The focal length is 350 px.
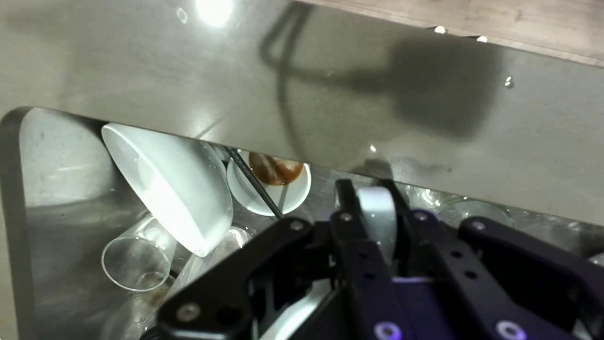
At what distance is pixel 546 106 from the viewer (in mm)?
206

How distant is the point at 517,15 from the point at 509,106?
43.87 inches

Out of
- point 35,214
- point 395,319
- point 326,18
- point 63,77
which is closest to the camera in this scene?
point 395,319

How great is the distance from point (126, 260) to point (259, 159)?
20.2 centimetres

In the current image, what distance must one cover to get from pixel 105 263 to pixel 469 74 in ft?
1.33

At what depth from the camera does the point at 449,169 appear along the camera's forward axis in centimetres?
22.3

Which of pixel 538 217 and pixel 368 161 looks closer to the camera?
pixel 368 161

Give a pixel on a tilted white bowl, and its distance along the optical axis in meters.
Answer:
[180, 184], 0.292 meters

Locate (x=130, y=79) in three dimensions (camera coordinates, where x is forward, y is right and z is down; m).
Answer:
(0.215, -0.107, -0.057)

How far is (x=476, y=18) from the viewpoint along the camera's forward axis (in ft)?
3.55

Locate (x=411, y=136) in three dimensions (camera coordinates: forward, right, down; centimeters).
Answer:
(21.7, 6.7, -2.2)

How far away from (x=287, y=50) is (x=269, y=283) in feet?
0.47

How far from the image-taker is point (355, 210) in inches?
5.32

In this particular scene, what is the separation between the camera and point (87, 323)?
404 millimetres

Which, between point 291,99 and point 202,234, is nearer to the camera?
point 291,99

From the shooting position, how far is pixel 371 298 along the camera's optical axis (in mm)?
80

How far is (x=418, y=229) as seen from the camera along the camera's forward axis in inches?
4.69

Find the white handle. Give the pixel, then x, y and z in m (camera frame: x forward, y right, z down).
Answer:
[378,215], at (0.140, 0.030, 0.018)

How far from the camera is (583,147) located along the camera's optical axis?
213 millimetres
